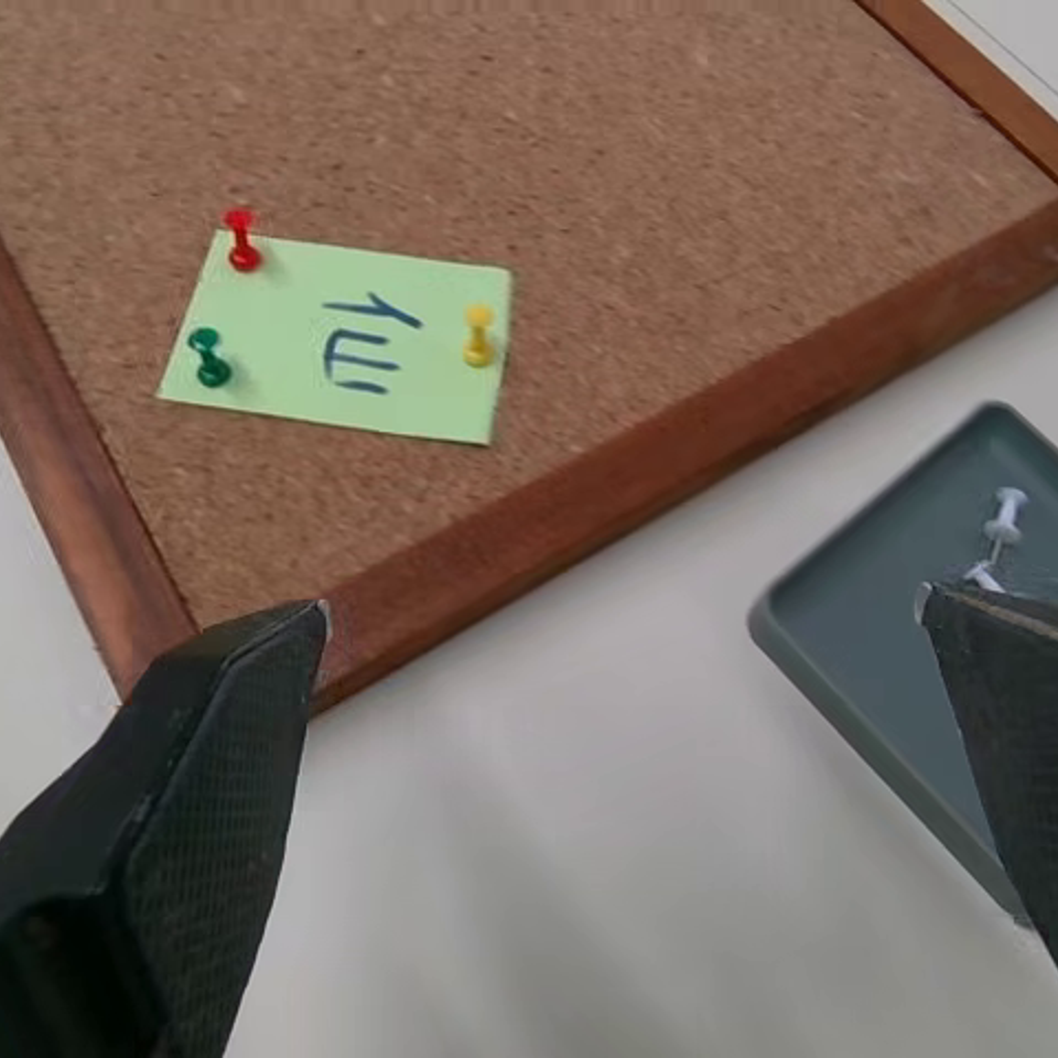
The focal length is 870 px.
### Assuming the axes x right, y down, z forward, what is the location of the green note in cm relative to the camera?
[-4.9, -4.6, 20.4]

